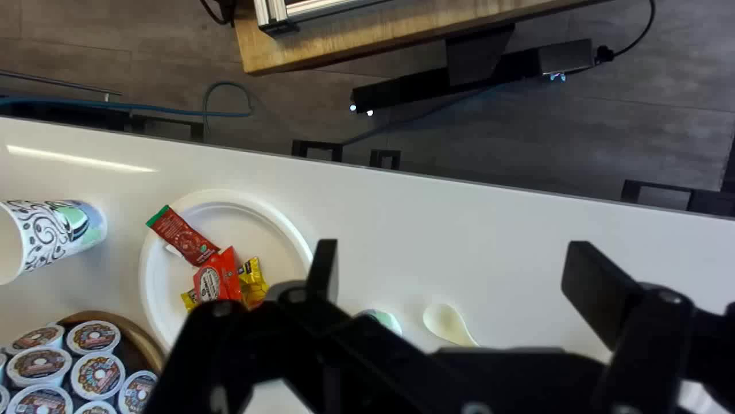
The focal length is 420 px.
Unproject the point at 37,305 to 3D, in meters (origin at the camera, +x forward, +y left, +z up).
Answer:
(0.553, 0.437, -0.127)

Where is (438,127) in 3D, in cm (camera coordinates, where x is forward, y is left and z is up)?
(128.5, -20.8, 24.6)

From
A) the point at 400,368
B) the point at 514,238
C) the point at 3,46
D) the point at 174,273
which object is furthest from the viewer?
the point at 3,46

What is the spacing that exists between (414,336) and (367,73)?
3.342 ft

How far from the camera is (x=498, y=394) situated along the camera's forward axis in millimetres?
79

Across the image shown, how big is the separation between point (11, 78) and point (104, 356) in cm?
166.1

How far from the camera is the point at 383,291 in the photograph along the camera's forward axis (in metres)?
0.455

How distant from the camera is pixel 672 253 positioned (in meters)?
0.395

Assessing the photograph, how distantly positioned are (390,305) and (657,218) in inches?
10.66

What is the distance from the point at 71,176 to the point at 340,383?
55.7 centimetres

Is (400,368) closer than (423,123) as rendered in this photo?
Yes

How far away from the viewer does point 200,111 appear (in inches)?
56.76

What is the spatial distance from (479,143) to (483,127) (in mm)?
49

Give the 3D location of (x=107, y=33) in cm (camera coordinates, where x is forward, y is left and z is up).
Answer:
(146.8, 91.6, 61.1)

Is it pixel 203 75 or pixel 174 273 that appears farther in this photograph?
pixel 203 75

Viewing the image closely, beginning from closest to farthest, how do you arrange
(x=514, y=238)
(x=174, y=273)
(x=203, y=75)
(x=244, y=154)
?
(x=514, y=238)
(x=244, y=154)
(x=174, y=273)
(x=203, y=75)

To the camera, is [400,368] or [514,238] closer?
[400,368]

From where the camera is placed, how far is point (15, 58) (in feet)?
5.093

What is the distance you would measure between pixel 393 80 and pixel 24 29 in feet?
4.565

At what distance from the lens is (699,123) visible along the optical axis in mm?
1137

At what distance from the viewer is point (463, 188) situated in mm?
424

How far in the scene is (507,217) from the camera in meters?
0.419

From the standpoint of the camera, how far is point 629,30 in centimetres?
111.4
